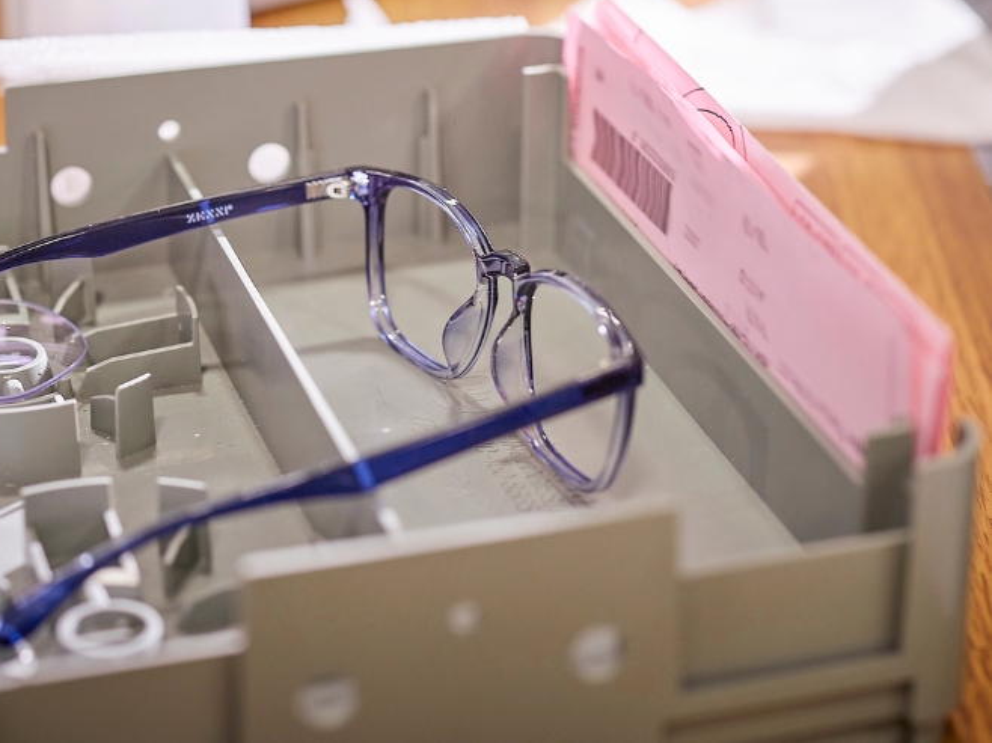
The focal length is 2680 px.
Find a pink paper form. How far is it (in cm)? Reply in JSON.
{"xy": [756, 240], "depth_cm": 52.9}
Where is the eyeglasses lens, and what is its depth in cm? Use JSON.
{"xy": [558, 365], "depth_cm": 58.4}
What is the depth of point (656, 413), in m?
0.561
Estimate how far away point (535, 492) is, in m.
0.537
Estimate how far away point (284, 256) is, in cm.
62.7
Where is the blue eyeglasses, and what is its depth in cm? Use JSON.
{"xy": [410, 314], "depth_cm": 60.8}
